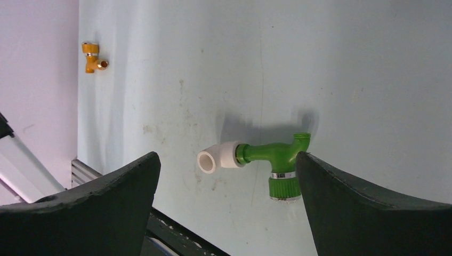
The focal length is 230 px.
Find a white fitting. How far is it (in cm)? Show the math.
Position in the image: (217, 157)
Endpoints: (218, 144), (223, 167)
Apparent size = √((223 − 218)² + (167 − 144)²) = 24 px
Physical size ≈ 3.2 cm
Distance from the camera = focal length × physical size / apparent size = 230 × 3.2 / 24 = 30.7 cm
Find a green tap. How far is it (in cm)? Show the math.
Position in the image: (278, 153)
Endpoints: (272, 143), (283, 200)
Apparent size = √((283 − 272)² + (200 − 143)²) = 58 px
Physical size ≈ 6.7 cm
Distance from the camera = focal length × physical size / apparent size = 230 × 6.7 / 58 = 26.6 cm
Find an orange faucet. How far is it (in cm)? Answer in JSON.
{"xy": [96, 63], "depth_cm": 58.3}
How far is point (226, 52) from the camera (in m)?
0.348
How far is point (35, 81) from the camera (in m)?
0.667
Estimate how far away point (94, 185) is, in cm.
9.1
